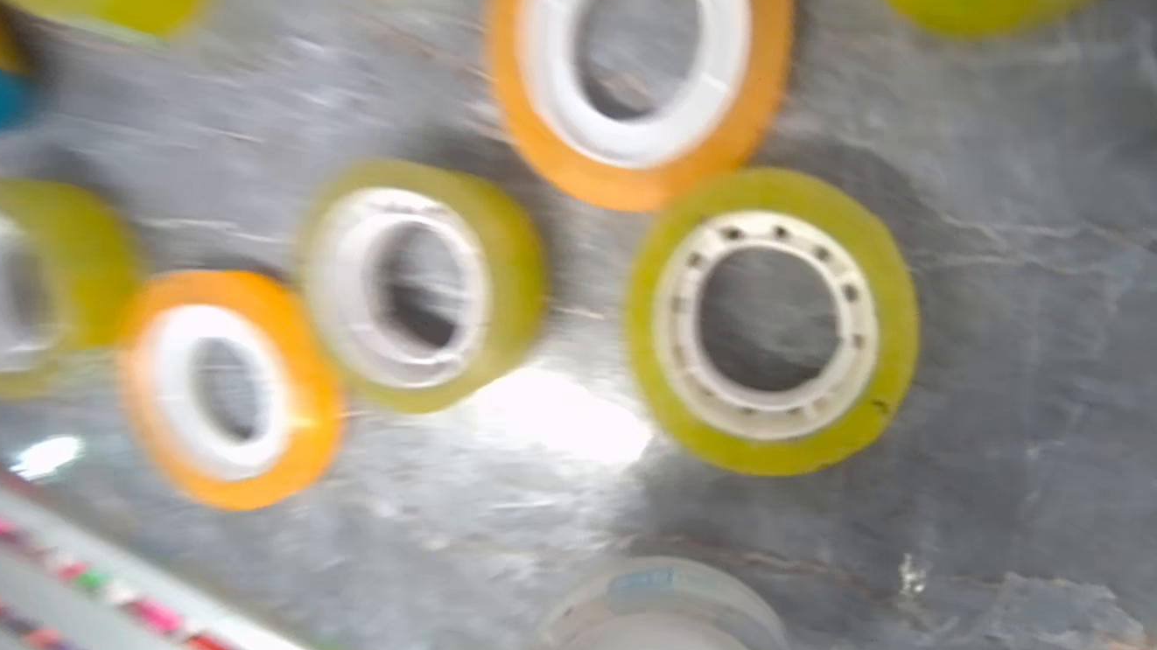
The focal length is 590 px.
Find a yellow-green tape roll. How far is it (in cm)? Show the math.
Position in the image: (7, 320)
Opposite edges: (13, 399), (24, 179)
Apparent size = sqrt((24 - 13)**2 + (399 - 179)**2) = 220 px
Real size ~ 4.9 cm
Depth = focal length * real size / apparent size = 590 * 4.9 / 220 = 13.1 cm
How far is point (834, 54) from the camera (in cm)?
10.4
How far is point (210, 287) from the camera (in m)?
0.131
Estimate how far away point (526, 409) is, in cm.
13.0
